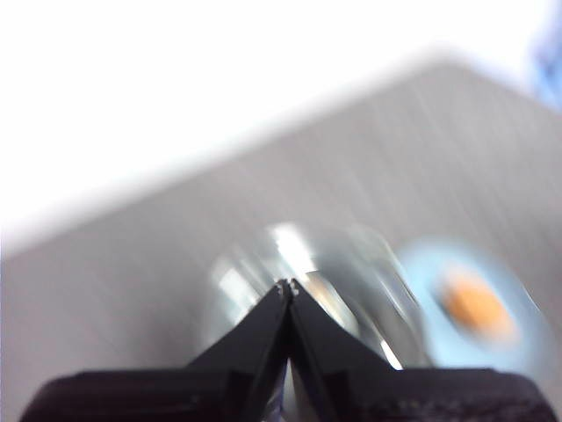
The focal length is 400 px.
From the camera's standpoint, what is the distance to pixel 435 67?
3.333 feet

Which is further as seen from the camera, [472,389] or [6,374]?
[6,374]

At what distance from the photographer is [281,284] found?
0.127 m

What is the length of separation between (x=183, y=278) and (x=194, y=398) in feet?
2.038

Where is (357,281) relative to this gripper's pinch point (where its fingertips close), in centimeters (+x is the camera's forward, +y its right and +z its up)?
(39.0, 9.2, -6.5)

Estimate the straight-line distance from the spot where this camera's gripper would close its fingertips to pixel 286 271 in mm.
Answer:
381

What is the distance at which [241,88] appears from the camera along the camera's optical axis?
0.828 metres

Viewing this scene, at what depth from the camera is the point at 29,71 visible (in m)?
0.588

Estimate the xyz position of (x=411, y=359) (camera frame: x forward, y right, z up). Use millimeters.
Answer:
(465, 144, -172)

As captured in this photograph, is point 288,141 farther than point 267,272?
Yes

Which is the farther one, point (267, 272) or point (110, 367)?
point (110, 367)

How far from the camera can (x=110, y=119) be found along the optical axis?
0.706 m

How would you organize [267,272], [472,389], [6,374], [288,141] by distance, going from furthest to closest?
[288,141] > [6,374] > [267,272] > [472,389]

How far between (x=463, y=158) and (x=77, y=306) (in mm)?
742

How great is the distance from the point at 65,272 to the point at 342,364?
70.7cm

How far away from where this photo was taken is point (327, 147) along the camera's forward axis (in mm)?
842

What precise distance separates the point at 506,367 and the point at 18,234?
0.817 meters

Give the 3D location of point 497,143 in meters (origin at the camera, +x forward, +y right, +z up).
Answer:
(0.819, 0.429, 0.139)

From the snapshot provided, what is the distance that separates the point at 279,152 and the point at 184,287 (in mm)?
352

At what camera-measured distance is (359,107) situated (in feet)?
3.039

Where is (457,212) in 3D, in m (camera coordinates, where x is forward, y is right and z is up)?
(0.709, 0.302, -0.001)

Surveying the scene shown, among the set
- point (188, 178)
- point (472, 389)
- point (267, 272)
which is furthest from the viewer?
point (188, 178)

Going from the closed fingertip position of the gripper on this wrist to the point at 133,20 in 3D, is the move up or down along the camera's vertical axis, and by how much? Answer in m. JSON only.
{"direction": "up", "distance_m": 0.327}

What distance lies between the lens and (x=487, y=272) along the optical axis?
2.022 feet

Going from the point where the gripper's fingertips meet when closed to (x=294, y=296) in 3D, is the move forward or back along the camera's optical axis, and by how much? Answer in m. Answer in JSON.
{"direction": "back", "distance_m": 0.018}

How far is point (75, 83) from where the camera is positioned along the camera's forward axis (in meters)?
0.636

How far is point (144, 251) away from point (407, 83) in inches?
28.43
